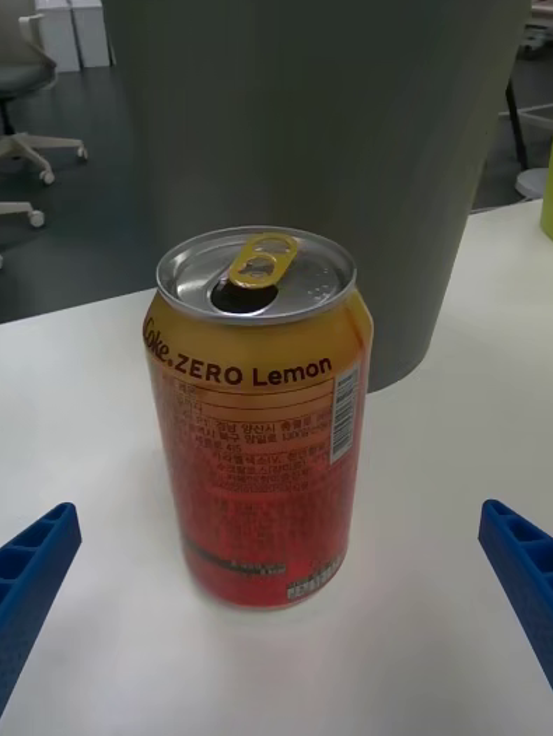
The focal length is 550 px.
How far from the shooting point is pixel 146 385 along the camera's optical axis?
0.311 metres

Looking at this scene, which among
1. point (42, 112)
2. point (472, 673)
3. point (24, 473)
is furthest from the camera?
point (42, 112)

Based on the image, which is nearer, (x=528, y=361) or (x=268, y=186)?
(x=268, y=186)

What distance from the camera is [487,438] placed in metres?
0.273

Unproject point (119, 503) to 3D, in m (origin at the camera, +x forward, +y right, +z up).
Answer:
(0.244, -0.069, -0.060)

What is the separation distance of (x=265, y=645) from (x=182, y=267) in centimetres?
13.2

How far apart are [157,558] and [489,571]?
13.1cm

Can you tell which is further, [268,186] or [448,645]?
[268,186]

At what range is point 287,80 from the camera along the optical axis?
7.60 inches

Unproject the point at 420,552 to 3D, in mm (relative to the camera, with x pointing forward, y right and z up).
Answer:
(222, 58, -74)

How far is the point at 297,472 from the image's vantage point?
0.518 feet

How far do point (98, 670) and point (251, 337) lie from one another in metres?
0.133

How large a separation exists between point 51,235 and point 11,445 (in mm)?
2171

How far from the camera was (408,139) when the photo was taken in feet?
0.696

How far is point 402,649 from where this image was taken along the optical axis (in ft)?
0.625

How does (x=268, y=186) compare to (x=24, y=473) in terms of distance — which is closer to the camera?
(x=268, y=186)

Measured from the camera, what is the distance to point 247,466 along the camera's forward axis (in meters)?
0.153

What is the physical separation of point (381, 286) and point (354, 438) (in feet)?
0.358

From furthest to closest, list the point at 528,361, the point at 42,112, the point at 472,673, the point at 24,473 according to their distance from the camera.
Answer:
1. the point at 42,112
2. the point at 528,361
3. the point at 24,473
4. the point at 472,673

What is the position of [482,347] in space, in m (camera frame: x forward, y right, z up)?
(0.336, 0.127, 0.013)

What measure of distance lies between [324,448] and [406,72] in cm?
13.9

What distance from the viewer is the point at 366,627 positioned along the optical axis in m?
0.197

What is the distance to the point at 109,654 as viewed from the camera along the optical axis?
0.626 feet
